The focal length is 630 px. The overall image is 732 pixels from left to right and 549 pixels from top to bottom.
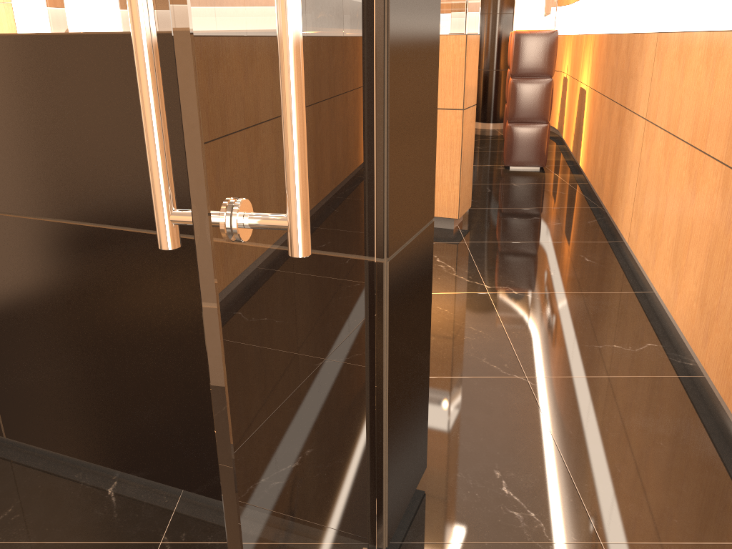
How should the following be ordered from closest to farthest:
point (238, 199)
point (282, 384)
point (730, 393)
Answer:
point (238, 199) < point (282, 384) < point (730, 393)

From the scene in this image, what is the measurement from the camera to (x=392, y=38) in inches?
53.7

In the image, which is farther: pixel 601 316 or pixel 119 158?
pixel 601 316

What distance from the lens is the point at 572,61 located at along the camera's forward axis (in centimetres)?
830

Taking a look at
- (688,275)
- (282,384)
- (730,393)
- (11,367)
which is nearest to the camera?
(282,384)

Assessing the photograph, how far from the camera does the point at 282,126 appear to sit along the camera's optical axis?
2.05 feet

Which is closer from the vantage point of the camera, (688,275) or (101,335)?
(101,335)

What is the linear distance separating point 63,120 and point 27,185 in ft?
0.88

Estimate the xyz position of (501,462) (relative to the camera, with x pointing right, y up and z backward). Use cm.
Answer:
(49, -67, -228)

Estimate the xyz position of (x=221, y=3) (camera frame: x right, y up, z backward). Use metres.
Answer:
(-0.14, 0.26, -0.60)

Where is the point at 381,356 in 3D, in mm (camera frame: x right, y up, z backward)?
(39, -208, -1608)

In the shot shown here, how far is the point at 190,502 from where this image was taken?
2091 millimetres

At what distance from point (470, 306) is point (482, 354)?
1.93 feet

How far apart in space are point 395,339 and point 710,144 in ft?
6.46

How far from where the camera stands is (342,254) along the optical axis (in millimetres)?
1169

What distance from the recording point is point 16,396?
2241mm

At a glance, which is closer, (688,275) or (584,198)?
(688,275)

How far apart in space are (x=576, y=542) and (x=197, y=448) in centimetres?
119

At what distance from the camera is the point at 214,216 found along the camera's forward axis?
61 cm

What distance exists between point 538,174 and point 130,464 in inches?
230

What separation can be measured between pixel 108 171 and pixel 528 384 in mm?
1921

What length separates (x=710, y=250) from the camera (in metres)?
2.71

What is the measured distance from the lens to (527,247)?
4.59 meters
